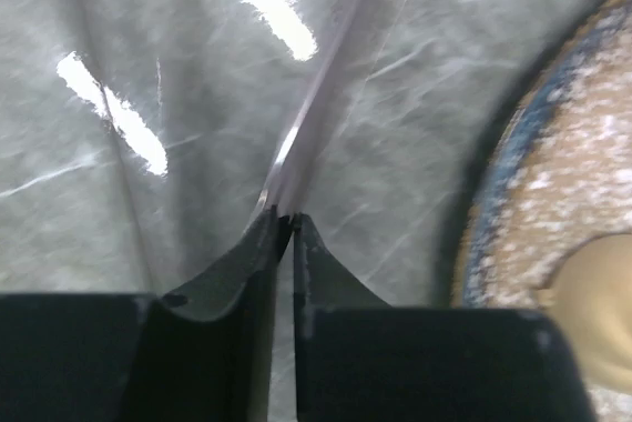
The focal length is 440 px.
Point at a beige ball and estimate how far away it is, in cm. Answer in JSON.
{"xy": [603, 297], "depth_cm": 15.3}
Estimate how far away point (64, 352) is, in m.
0.032
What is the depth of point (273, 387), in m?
0.097
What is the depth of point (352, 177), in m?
0.163
